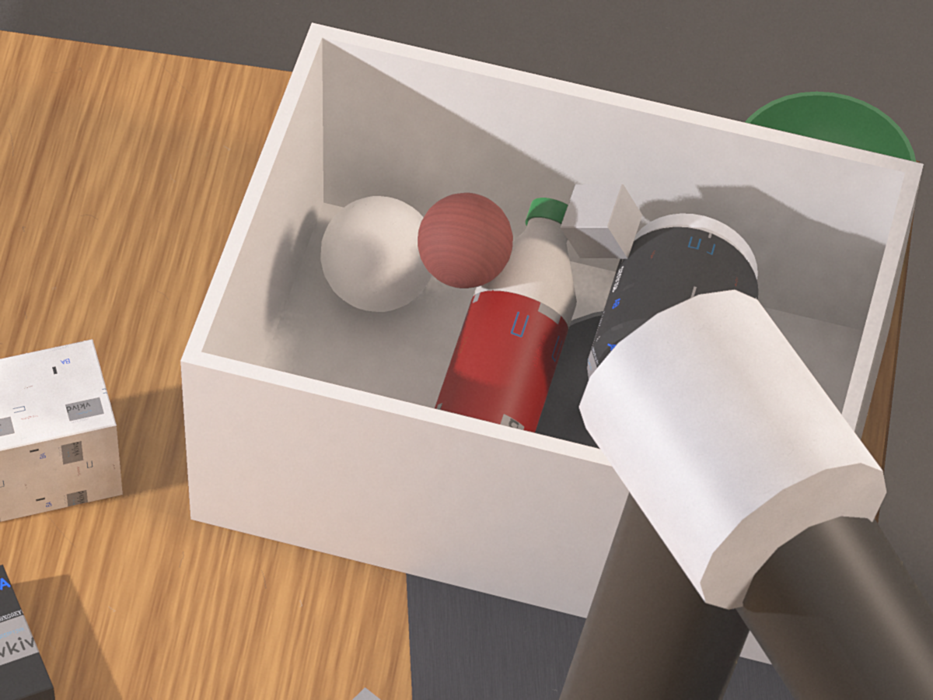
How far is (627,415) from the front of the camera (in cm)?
161.4

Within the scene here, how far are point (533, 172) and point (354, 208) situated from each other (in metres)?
0.114

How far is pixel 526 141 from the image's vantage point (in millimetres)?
2311

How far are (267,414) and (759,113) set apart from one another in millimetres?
437

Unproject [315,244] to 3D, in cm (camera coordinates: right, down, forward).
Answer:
(-9.7, -6.7, 240.1)

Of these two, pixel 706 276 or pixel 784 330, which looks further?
pixel 784 330

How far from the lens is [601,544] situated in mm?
2182

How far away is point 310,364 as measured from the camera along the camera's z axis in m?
2.348

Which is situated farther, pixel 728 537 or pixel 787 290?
pixel 787 290

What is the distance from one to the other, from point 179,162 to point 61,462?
0.276 meters

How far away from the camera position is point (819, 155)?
2245mm

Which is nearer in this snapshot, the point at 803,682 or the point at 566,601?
the point at 803,682

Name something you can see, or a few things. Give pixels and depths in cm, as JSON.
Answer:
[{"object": "ball", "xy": [375, 254], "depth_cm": 231.7}, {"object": "bottle", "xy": [515, 329], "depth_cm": 222.6}]

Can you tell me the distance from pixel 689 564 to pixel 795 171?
2.302ft

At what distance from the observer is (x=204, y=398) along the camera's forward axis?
2.170 metres

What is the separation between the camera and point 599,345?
2.200 m

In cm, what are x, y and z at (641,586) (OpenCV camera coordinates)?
(7.8, 10.5, 167.0)

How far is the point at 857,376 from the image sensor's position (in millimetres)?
2151
